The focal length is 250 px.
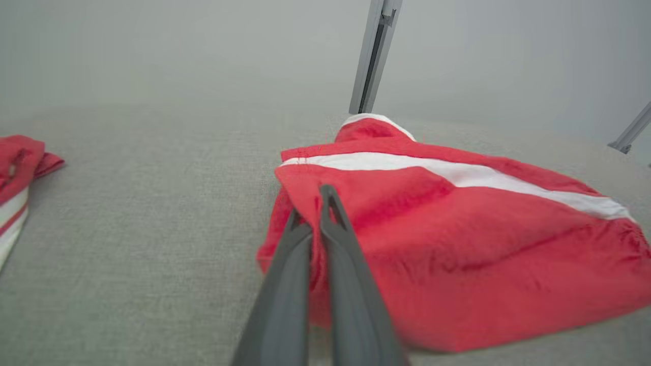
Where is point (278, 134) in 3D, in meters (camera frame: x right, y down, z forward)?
(-0.056, -0.052, 0.307)

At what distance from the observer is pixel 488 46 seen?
0.637m

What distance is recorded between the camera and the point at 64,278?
146 mm

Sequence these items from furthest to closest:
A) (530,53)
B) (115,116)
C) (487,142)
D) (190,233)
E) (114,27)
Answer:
(530,53)
(114,27)
(487,142)
(115,116)
(190,233)

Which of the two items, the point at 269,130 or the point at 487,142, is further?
the point at 487,142

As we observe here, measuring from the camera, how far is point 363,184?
16.5cm

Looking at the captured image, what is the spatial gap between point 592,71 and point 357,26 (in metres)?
0.746

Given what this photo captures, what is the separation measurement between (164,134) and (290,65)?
0.409m

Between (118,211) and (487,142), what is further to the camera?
(487,142)

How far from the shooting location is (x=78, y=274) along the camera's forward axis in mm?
149

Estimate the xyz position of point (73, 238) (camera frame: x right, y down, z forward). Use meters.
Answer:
(-0.175, 0.043, 0.167)

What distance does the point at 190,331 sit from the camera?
135 millimetres

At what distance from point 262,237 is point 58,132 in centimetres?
28.7

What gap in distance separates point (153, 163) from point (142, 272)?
0.397ft

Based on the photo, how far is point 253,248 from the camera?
0.579ft

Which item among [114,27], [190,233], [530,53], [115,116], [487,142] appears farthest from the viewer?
[530,53]

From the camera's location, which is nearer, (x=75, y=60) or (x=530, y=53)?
(x=75, y=60)

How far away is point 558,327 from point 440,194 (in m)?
0.110

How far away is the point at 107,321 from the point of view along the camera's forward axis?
0.435ft

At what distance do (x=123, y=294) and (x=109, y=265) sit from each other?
0.084 feet

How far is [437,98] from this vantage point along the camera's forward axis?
0.715 metres

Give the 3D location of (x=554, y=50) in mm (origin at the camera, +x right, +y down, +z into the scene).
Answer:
(635, -352, 658)

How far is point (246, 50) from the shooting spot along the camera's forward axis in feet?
1.890
